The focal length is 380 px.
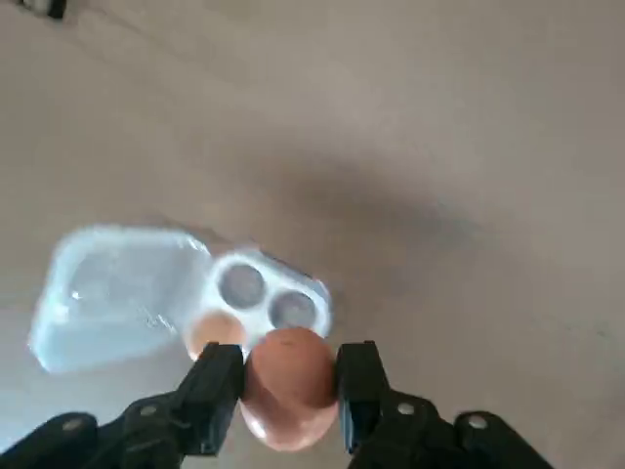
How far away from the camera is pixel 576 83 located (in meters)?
0.260

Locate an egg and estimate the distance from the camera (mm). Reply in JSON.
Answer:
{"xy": [287, 381], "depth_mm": 126}

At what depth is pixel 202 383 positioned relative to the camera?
11.0 cm

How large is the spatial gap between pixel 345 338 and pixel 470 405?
0.126 meters

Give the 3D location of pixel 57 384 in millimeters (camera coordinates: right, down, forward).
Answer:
(-265, 150, 384)

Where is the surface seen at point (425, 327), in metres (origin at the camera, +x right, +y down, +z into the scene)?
(0.093, 0.075, 0.319)

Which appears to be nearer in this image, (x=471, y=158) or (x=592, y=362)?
(x=471, y=158)

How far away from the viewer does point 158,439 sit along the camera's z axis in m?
0.088

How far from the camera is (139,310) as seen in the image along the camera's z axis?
29.9 cm

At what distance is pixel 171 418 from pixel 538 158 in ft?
0.947

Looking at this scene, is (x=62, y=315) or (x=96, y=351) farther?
(x=96, y=351)

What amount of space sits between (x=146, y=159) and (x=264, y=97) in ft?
0.369

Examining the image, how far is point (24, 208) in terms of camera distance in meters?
0.340

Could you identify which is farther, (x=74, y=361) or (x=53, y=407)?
(x=53, y=407)

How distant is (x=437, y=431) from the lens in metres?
0.092

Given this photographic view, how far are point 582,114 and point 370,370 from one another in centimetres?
25.9

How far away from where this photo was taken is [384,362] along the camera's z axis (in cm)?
33.2

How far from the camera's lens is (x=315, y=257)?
315mm
